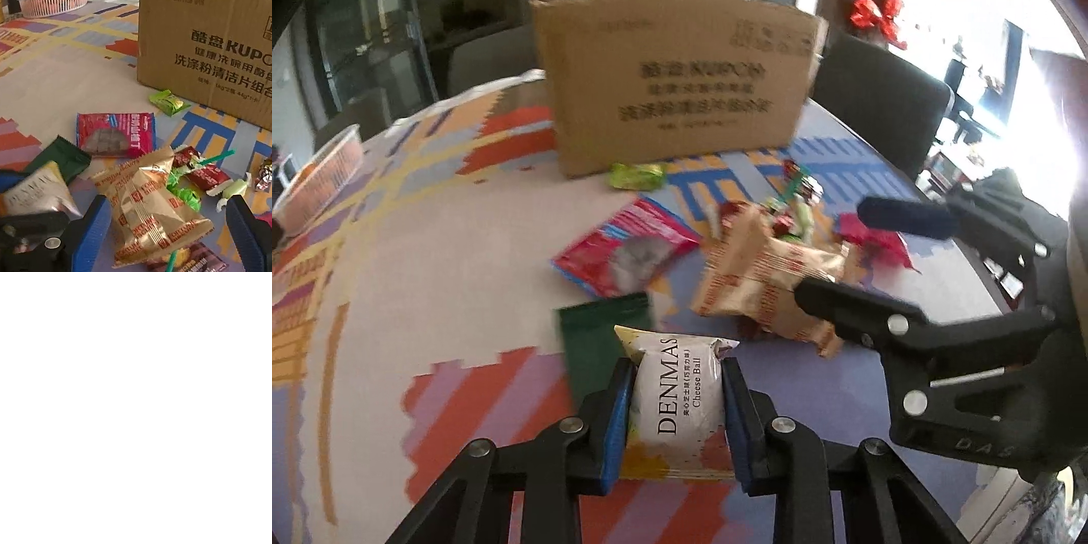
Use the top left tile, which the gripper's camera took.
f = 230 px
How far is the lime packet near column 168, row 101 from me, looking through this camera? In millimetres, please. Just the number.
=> 256
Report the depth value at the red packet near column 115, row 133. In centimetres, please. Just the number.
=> 21.2
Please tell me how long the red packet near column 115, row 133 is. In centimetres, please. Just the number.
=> 7.9
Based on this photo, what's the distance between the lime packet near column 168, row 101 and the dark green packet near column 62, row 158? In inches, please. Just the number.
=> 5.2
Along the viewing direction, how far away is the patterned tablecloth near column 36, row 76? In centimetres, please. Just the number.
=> 30.2
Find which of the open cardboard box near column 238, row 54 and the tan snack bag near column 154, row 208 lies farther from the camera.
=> open cardboard box
